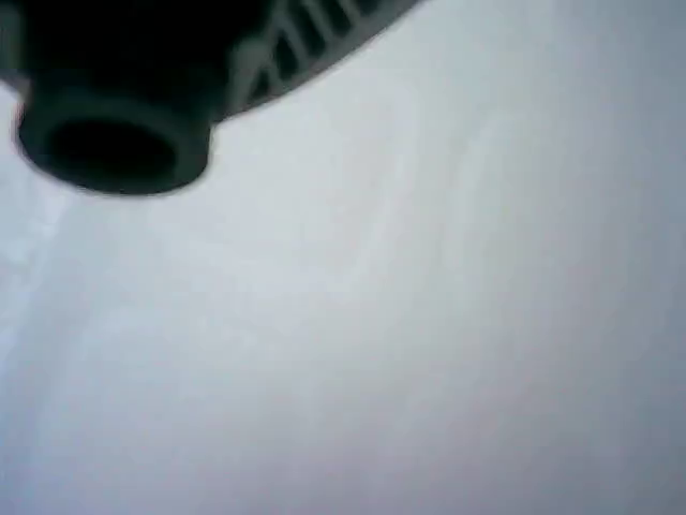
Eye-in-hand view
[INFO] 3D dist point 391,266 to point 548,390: 11 centimetres
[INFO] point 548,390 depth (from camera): 26 centimetres
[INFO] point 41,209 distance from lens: 24 centimetres
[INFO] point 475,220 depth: 25 centimetres
